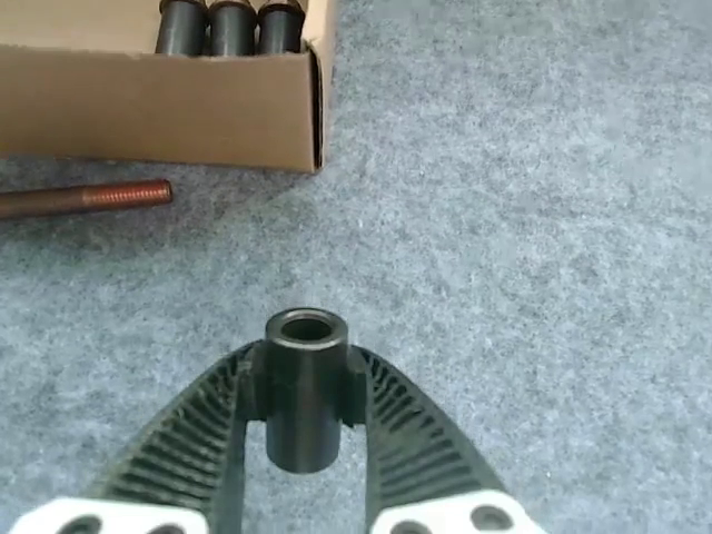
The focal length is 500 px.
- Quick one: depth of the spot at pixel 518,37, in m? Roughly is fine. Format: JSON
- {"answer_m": 0.22}
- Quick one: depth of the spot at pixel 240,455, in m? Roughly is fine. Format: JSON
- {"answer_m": 0.10}
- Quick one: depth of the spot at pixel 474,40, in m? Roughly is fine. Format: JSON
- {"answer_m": 0.22}
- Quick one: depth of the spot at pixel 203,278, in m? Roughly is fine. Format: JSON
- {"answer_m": 0.18}
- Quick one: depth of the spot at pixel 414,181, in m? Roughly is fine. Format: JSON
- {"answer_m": 0.20}
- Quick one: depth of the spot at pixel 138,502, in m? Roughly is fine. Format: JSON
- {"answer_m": 0.08}
